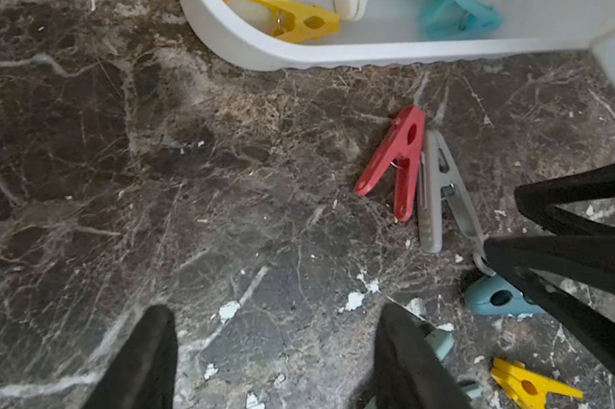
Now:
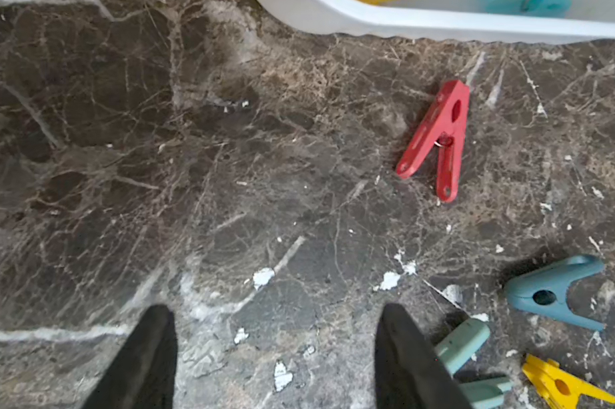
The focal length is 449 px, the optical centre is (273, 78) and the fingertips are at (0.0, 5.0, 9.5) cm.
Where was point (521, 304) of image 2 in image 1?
[481, 308]
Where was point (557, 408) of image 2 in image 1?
[527, 408]
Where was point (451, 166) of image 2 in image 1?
[407, 186]
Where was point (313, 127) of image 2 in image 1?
[269, 159]
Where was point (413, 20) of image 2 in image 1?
[349, 54]
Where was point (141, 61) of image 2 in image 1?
[96, 113]
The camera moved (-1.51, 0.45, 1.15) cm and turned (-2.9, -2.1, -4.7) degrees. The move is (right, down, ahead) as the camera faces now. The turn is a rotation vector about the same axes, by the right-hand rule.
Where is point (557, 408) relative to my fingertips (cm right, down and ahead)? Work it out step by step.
Match in image 1: (527, 408)
Lens distortion: small
Without the rotation = (527, 408) rotated by (2.9, 2.1, 4.7) degrees = (513, 400)
Shift in x = 513 - 557 = -44 px
Pixels from centre = 513 - 273 = 240 px
Depth = (focal length * move right - pixels from centre * move ahead) / shift = (449 * (-1.51) - 240 * 1.15) / (-44) = (-677.99 - 276) / (-44) = -953.99 / (-44) = 21.7 cm
Right of the camera: about 13.8 cm
Down from the camera: about 15.0 cm
Offset = (right, down, depth) - fingertips = (13.8, 15.0, 21.7) - (0.0, 5.0, 9.5) = (13.8, 10.0, 12.2) cm
Between the fingers? no
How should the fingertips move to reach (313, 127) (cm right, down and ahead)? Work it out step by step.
Match in image 1: (269, 159)
Lens distortion: small
Without the rotation = (269, 159) rotated by (2.9, 2.1, 4.7) degrees = (280, 136)
Shift in x = 280 - 313 = -33 px
Pixels from centre = 280 - 273 = 7 px
Depth = (focal length * move right - pixels from centre * move ahead) / shift = (449 * (-1.51) - 7 * 1.15) / (-33) = (-677.99 - 8.05) / (-33) = -686.04 / (-33) = 20.8 cm
Right of the camera: about 1.9 cm
Down from the camera: about 2.1 cm
Offset = (right, down, depth) - fingertips = (1.9, 2.1, 20.8) - (0.0, 5.0, 9.5) = (1.9, -2.9, 11.3) cm
Between the fingers? no
